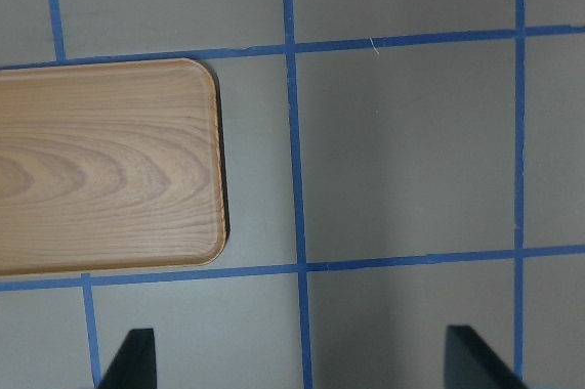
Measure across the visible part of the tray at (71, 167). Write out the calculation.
Real size ≈ 22.2 cm
Opposite edges: (70, 67), (84, 270)
Size in pixels = sqrt((84 - 70)^2 + (270 - 67)^2) = 203 px
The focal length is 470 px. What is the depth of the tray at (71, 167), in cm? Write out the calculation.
Distance from the camera = focal length * real size / size in pixels = 470 * 22.2 / 203 = 51.4 cm
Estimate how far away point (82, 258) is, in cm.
52.5
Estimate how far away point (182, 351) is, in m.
0.54
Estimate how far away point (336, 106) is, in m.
0.50
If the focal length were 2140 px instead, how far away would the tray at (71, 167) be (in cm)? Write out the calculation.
Distance from the camera = focal length * real size / size in pixels = 2140 * 22.2 / 203 = 234.0 cm
